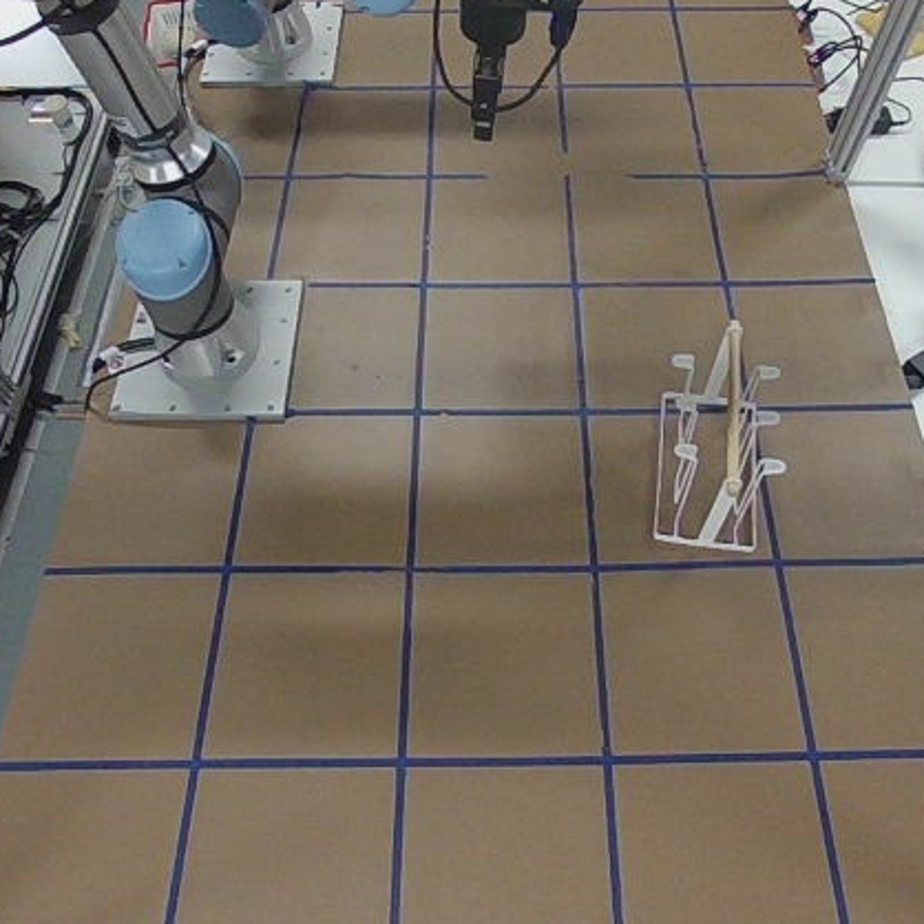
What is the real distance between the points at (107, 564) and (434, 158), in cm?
86.4
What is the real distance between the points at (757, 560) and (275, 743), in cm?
63.9
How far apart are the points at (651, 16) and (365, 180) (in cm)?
70.9
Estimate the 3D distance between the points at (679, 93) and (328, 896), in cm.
141.3
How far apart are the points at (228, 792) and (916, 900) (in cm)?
76.2
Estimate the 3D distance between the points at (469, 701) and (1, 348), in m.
1.689
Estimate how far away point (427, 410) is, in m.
1.183
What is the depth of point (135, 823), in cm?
91.5
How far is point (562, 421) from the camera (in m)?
1.172
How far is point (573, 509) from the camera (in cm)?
110.1
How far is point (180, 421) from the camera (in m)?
1.173
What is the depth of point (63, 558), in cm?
106.7
